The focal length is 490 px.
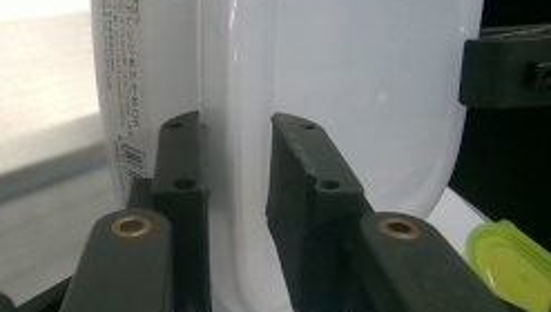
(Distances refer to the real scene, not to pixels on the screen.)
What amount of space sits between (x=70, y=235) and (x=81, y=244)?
0.036 feet

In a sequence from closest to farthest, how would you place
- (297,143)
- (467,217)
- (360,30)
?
(297,143), (360,30), (467,217)

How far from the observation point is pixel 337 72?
0.475 feet

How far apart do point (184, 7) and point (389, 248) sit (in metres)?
0.074

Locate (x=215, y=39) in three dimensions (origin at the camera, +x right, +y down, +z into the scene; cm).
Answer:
(-1.3, -2.5, 10.2)

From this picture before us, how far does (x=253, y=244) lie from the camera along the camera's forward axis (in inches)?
4.47

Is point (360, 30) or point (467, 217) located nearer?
point (360, 30)

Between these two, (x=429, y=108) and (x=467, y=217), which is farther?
(x=467, y=217)

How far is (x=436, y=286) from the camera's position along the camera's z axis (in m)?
0.065

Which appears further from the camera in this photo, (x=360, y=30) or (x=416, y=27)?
(x=416, y=27)

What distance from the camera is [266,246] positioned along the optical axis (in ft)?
0.388

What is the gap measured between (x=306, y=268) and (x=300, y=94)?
58 mm

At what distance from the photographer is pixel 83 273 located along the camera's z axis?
0.201 ft

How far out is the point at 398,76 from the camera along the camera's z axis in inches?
6.71

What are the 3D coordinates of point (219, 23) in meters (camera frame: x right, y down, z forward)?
(-0.012, -0.028, 0.101)

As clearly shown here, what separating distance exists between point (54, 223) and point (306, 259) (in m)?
0.296

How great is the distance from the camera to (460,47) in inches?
7.32

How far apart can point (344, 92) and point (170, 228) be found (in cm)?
9.0

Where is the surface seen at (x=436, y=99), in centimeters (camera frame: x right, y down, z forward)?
(5.7, -2.0, 18.5)

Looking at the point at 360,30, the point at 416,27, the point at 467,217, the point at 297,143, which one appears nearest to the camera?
the point at 297,143

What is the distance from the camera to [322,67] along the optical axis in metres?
0.137

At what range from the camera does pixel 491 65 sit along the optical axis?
183mm
